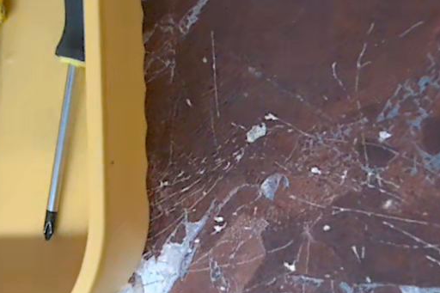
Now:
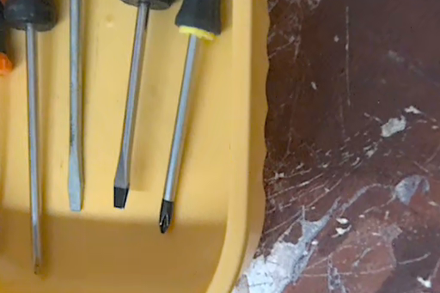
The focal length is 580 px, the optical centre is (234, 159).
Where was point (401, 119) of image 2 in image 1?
[262, 126]
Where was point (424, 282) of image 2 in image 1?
[290, 266]
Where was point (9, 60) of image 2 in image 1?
out of view
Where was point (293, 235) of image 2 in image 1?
[178, 236]
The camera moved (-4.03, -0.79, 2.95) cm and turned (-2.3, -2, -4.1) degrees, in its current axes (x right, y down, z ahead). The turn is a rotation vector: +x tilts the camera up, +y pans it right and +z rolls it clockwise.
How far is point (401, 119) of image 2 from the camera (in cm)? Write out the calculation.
Same point in image 1: (262, 126)
Lens distortion: small
With the camera's turn undone = (262, 126) rotated by (2.3, 2, 4.1) degrees = (286, 105)
Shift in x = 286 - 401 = -115 px
Pixels from centre = 286 - 234 = 52 px
Depth = (focal length * move right - pixels from centre * move ahead) / shift = (580 * (-4.03) - 52 * 2.95) / (-115) = (-2337.4 - 153.4) / (-115) = -2490.8 / (-115) = 21.7 cm
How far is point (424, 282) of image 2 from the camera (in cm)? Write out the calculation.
Same point in image 1: (290, 266)
Lens distortion: small, but non-square pixels can throw off triangulation
Estimated depth ~ 20.8 cm
